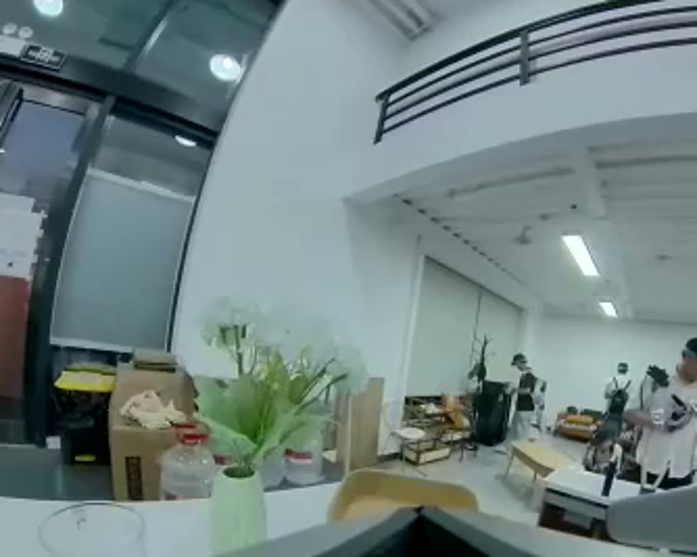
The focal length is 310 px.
Where in the image do you see any container, and how far from the camera (in m)? Return JSON.
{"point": [401, 495], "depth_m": 0.34}
what depth is the point at x=230, y=170 at
Report lengths in m. Return JSON.
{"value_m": 2.55}
Can you measure the point at x=666, y=205 to the point at x=297, y=245, in m? Return JSON.
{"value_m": 3.25}
